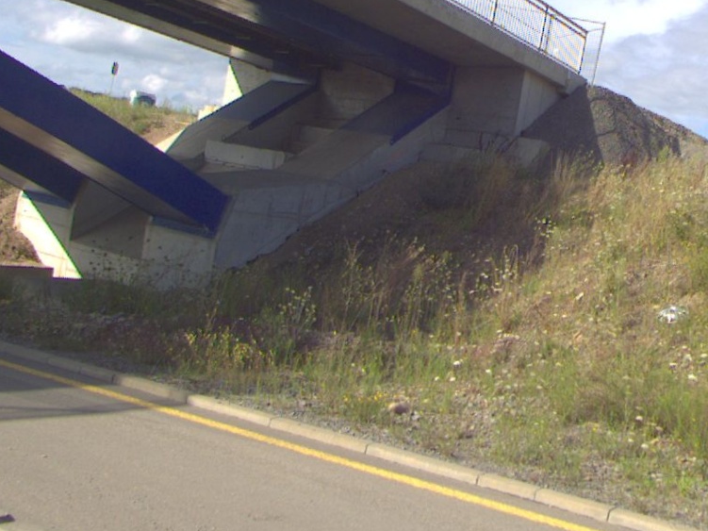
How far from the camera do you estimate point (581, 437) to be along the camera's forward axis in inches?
318

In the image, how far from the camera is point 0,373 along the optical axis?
8.87m

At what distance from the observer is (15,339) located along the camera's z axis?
10608 mm

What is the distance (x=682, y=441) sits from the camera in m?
7.89

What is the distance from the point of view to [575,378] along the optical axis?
1019 centimetres

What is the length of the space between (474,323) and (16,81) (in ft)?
29.9

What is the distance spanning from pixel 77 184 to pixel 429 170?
8558 millimetres

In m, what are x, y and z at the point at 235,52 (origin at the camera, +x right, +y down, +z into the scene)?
(-3.83, -6.82, 32.05)

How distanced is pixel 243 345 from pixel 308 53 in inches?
823

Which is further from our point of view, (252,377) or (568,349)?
(568,349)

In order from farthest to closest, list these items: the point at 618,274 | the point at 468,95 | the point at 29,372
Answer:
the point at 468,95
the point at 618,274
the point at 29,372

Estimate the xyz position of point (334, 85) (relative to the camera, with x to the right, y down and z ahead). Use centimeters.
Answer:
(-52, -538, 2933)

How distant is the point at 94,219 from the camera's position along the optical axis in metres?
24.3

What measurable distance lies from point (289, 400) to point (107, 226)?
16.6 meters

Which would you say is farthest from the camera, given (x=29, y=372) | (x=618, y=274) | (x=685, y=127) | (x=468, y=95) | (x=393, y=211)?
(x=685, y=127)

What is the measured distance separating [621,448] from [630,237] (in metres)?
6.07

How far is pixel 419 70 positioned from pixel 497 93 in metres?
2.26

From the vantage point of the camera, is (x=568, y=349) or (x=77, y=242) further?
(x=77, y=242)

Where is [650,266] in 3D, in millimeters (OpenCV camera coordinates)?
(4166, 15, 12632)

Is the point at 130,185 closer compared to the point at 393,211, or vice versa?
the point at 130,185

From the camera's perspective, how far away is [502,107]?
25.4 meters

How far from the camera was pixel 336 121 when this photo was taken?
96.0 ft

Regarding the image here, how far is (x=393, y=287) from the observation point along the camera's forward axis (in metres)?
13.9
